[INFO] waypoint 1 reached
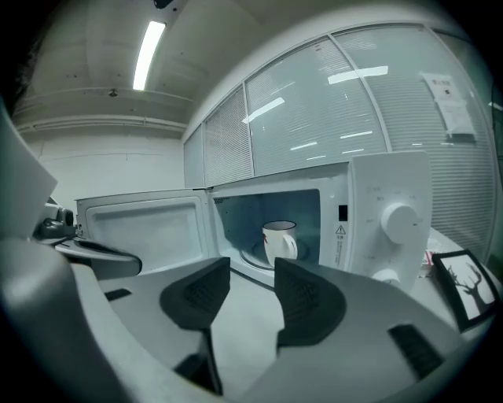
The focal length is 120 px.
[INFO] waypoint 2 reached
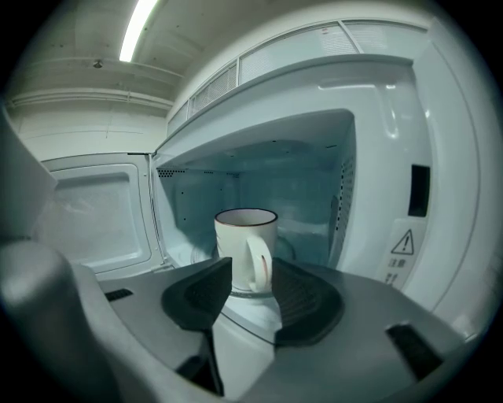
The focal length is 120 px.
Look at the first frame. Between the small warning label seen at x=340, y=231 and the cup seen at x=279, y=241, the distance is 115 mm.
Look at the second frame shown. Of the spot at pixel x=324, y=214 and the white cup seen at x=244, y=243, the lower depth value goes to the white cup seen at x=244, y=243.
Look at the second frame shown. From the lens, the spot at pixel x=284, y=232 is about 312 mm away.
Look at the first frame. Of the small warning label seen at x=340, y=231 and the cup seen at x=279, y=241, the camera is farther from the cup.
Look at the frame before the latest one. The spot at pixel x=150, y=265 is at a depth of 220 mm.
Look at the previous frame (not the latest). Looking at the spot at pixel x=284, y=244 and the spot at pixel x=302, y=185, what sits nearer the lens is the spot at pixel x=302, y=185.
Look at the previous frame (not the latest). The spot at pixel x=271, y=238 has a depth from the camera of 235 mm.
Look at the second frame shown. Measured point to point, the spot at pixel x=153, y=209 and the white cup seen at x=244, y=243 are 204 mm apart.
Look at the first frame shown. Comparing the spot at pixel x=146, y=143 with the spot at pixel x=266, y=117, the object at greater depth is the spot at pixel x=146, y=143.
